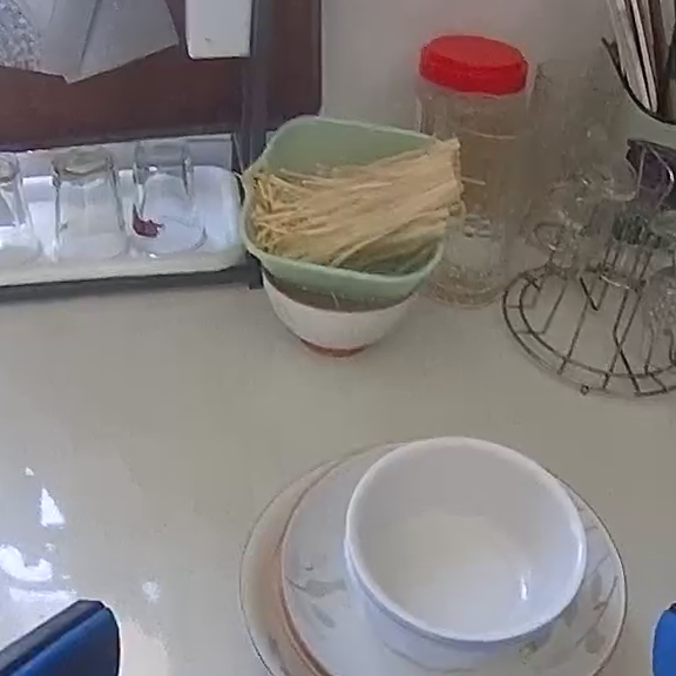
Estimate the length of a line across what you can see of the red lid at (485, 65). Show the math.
Physical size: about 8.9 cm
Edges: (420, 59), (527, 70)
Size in the image = sqrt((527 - 420)^2 + (70 - 59)^2) = 108 px
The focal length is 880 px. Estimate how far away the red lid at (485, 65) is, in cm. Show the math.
Distance from the camera = focal length * physical size / size in the image = 880 * 8.9 / 108 = 72.5 cm
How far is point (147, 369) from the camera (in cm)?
61.3
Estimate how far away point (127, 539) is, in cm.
50.5
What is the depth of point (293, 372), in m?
0.626
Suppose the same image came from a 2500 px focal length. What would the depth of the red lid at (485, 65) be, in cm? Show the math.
Distance from the camera = focal length * physical size / size in the image = 2500 * 8.9 / 108 = 206.0 cm
